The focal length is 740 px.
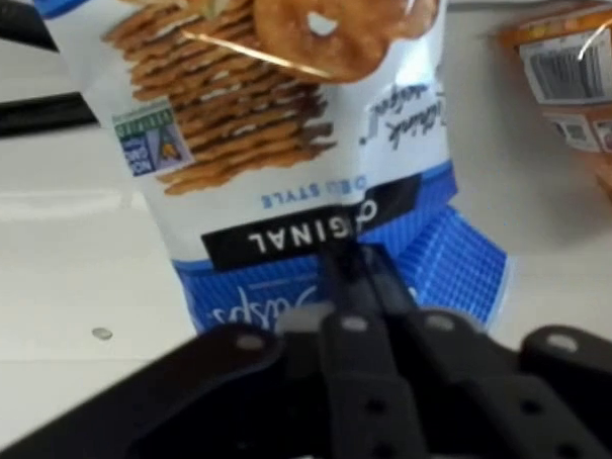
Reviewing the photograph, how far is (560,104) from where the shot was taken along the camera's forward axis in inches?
13.20

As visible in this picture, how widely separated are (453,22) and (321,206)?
0.672ft

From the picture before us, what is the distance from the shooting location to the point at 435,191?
174mm

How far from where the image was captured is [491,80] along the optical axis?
36.0 cm

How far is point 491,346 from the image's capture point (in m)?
0.127

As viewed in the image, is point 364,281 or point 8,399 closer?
point 364,281

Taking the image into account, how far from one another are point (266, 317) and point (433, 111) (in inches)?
2.36

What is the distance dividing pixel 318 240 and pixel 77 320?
0.367 meters

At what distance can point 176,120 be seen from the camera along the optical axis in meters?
0.152

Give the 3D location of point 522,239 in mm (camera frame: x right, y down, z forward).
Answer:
(122, 5, 440)

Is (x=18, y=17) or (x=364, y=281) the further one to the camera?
(x=18, y=17)

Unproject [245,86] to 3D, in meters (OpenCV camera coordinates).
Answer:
(-0.012, -0.029, 0.150)

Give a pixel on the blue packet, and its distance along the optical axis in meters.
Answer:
(264, 56), 0.147 meters

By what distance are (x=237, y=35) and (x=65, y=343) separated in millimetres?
415

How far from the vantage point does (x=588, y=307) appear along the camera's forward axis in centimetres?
48.7

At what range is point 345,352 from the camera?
120 millimetres

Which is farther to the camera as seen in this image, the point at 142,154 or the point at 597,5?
the point at 597,5

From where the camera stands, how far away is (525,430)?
0.096 metres
